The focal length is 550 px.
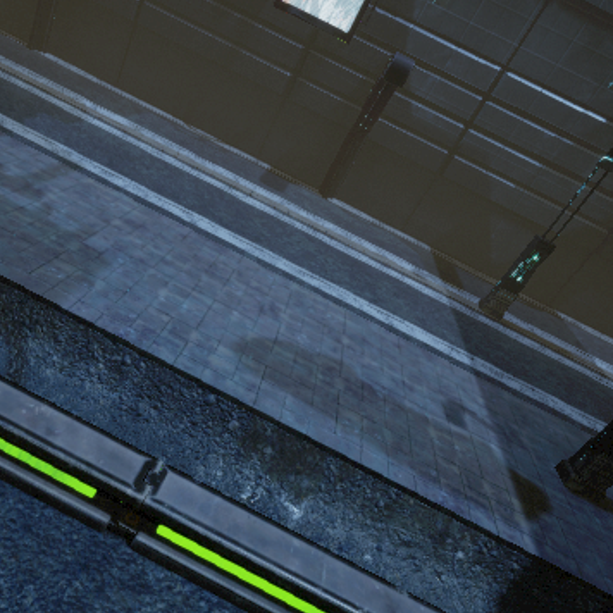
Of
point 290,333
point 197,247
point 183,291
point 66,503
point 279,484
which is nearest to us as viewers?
point 66,503

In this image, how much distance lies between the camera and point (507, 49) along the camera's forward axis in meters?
19.1

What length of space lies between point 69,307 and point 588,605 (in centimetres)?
816

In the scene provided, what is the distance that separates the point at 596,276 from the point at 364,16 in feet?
39.6

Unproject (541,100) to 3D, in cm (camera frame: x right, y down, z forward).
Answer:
(720, -650, 1938)

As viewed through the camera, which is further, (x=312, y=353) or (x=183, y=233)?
(x=183, y=233)

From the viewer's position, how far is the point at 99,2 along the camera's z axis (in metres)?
18.9

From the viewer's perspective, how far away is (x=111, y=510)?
19.6ft

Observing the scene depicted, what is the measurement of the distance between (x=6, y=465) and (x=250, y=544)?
9.53 ft

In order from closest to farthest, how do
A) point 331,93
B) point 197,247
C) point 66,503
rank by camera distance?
point 66,503
point 197,247
point 331,93

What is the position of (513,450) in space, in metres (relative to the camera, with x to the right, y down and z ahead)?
(3.52, 2.56, 10.44)

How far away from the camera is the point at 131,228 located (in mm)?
10450

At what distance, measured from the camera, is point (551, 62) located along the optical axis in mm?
19149

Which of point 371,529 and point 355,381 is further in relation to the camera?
point 355,381

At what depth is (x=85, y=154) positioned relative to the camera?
12.7 metres

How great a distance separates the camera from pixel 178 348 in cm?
780

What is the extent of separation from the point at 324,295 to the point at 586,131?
40.3 ft

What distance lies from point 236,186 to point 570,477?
11.0m

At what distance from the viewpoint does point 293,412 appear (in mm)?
7936

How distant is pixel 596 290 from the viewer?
21.8 m

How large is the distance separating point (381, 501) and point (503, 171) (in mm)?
15417

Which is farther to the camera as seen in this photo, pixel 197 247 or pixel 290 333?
pixel 197 247

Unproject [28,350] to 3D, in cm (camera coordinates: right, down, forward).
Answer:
(-386, 61, 705)
